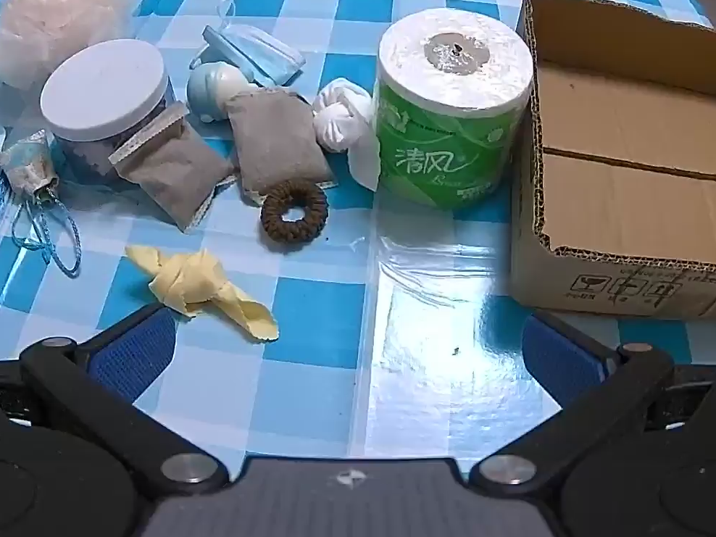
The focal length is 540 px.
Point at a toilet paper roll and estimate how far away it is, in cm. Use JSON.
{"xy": [455, 74], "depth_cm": 30.5}
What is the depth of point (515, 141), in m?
0.364
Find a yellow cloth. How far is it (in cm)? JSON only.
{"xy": [189, 280], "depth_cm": 30.6}
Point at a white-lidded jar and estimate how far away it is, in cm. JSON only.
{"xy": [113, 87], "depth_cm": 34.3}
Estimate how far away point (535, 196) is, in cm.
28.4
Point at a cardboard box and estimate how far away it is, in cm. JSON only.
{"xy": [672, 188], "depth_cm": 35.8}
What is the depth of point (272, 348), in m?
0.303
